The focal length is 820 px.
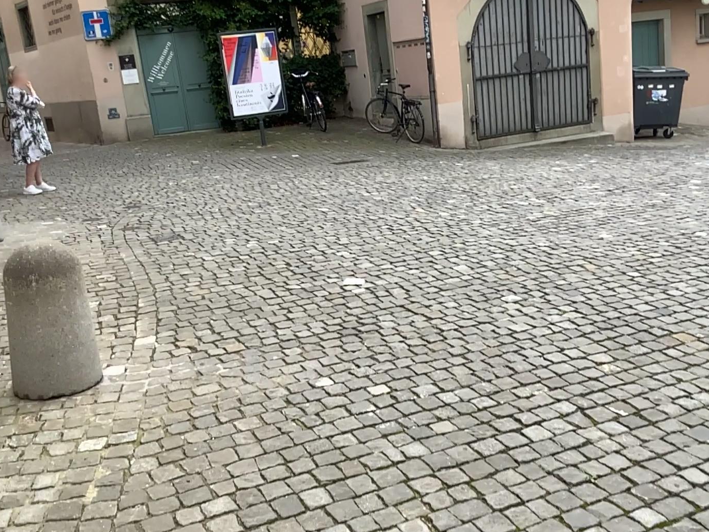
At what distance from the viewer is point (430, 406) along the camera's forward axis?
11.2 ft

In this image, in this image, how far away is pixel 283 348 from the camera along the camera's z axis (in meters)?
4.16

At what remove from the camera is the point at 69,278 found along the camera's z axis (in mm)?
3784

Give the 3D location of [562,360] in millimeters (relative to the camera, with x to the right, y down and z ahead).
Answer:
(958, 434, 3779)

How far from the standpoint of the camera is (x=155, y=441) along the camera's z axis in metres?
3.24

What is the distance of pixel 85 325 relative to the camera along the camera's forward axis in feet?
12.6

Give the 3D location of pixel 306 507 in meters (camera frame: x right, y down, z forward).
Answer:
(-0.16, 0.79, 2.72)

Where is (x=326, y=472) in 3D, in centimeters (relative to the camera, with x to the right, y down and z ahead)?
(-10, 73, 293)

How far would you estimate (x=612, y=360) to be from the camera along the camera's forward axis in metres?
3.75

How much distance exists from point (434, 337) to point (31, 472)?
6.50 ft

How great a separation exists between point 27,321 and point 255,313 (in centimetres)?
133

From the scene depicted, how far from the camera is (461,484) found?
110 inches

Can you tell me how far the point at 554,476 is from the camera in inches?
111

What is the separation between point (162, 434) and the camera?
3297 mm
